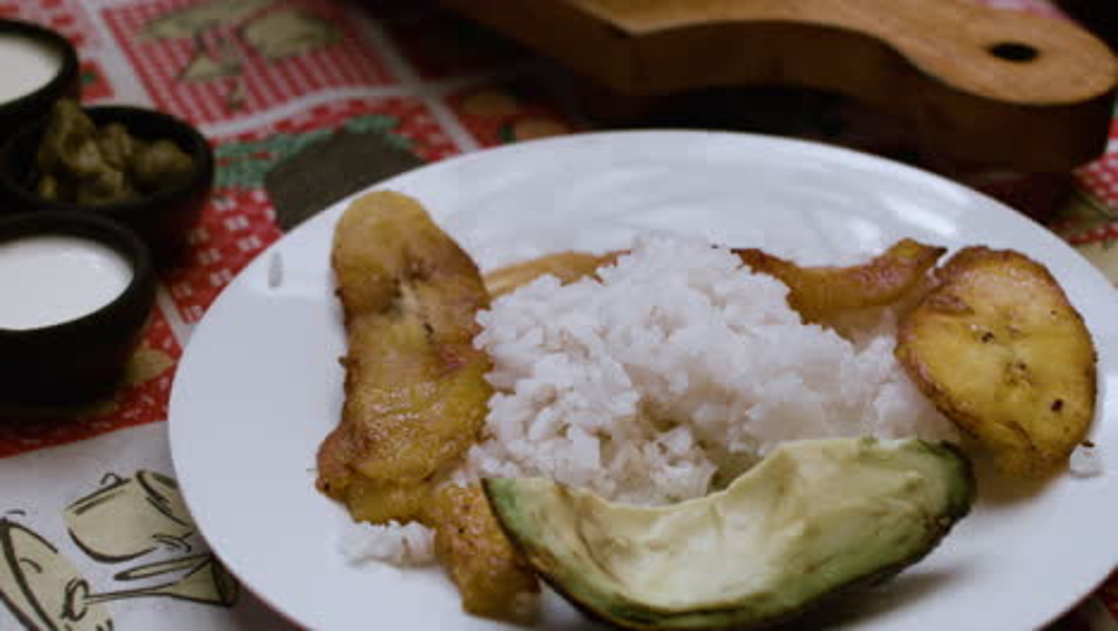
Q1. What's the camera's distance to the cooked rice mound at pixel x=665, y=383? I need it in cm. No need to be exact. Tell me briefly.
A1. 46cm from the camera.

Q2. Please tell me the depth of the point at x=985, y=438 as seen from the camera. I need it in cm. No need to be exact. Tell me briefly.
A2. Around 44cm.

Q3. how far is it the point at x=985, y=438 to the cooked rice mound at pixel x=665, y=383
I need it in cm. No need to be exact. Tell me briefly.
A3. Approximately 7cm.

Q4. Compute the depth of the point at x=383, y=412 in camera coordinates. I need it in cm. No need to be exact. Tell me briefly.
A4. Approximately 46cm.

